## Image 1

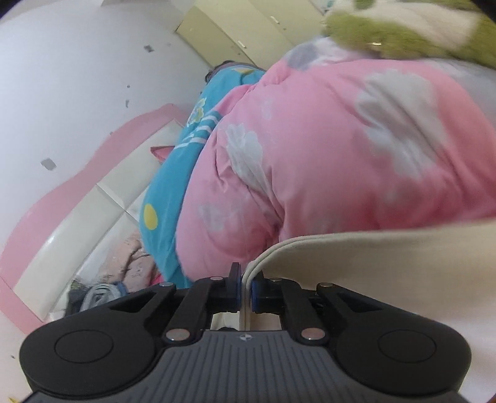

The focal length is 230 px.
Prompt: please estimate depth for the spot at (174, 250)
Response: 0.40 metres.

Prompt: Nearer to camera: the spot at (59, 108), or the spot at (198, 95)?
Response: The spot at (59, 108).

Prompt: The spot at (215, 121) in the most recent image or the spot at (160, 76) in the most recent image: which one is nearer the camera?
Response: The spot at (215, 121) in the most recent image.

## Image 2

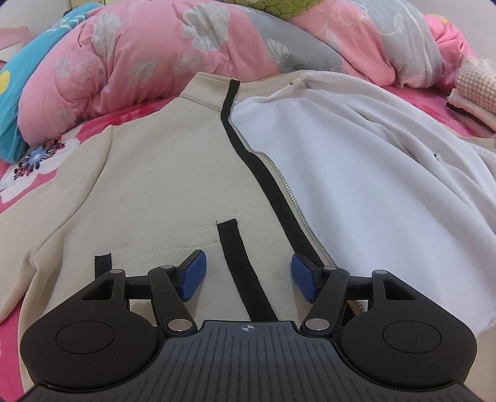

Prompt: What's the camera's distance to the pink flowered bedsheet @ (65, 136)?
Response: 0.32 metres.

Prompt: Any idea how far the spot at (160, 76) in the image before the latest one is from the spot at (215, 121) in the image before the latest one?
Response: 1.38 metres.

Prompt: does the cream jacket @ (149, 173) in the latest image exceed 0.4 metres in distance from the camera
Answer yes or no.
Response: No.

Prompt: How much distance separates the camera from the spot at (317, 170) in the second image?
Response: 0.21 metres.

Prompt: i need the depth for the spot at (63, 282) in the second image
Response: 0.13 metres.

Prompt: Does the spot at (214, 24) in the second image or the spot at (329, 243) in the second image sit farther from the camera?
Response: The spot at (214, 24) in the second image.

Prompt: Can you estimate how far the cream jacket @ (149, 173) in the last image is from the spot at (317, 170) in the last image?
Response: 0.17 metres.

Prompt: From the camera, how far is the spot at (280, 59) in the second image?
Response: 0.35 metres.

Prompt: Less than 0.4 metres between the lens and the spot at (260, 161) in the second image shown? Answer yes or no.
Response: Yes.

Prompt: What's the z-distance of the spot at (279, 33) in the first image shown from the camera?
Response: 1.35 metres.

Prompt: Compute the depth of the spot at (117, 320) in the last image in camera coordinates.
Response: 0.06 metres.

